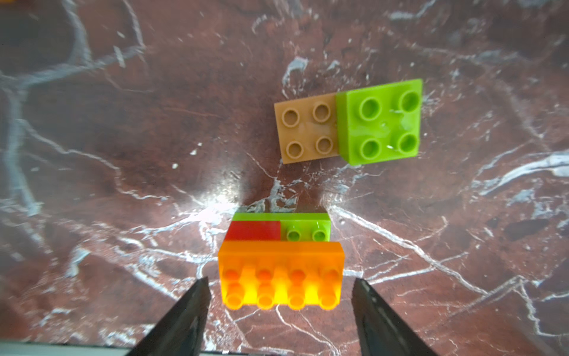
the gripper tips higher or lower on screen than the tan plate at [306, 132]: lower
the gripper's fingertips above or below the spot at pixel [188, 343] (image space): above
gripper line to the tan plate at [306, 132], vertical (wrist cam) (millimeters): 58 up
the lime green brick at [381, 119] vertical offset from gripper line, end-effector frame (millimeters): 69 up
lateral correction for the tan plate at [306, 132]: right
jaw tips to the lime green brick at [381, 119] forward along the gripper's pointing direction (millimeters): 27
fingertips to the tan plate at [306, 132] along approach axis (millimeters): 45
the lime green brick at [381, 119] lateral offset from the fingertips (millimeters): 44 right
